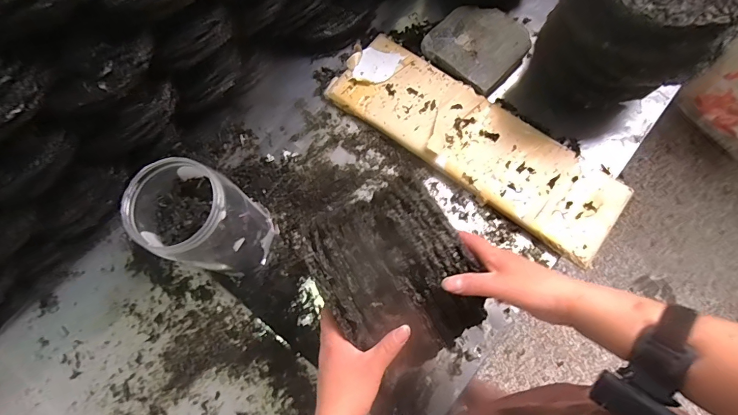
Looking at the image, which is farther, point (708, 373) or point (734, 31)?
point (734, 31)

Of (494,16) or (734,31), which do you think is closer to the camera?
(734,31)

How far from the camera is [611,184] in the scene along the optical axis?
2.020ft

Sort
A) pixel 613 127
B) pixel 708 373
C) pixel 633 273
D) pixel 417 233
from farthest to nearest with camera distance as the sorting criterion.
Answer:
pixel 633 273, pixel 613 127, pixel 417 233, pixel 708 373

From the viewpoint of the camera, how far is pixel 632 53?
20.33 inches

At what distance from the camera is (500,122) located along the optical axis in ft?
2.142

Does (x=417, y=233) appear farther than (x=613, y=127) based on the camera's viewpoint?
No

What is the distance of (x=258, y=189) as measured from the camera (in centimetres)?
65.1

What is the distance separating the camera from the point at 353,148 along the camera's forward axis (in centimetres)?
67.4

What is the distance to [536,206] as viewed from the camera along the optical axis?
61.0 centimetres

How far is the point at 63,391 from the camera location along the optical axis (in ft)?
1.865

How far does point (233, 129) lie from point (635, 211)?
4.164 feet

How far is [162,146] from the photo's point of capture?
663 mm

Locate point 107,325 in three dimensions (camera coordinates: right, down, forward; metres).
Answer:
(-0.402, 0.181, 0.597)

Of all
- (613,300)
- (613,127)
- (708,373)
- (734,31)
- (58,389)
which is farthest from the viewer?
(613,127)

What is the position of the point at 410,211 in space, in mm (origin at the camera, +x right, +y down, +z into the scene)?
(44, 4, 410)

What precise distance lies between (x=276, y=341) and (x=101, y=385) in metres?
0.262

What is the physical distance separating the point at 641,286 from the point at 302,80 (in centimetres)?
121.9

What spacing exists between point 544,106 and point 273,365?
63.0 centimetres

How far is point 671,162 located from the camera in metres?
1.305

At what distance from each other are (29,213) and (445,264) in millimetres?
570

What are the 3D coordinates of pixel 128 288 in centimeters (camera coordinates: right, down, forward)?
(-37.7, 12.7, 61.0)

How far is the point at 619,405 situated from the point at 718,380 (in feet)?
0.242
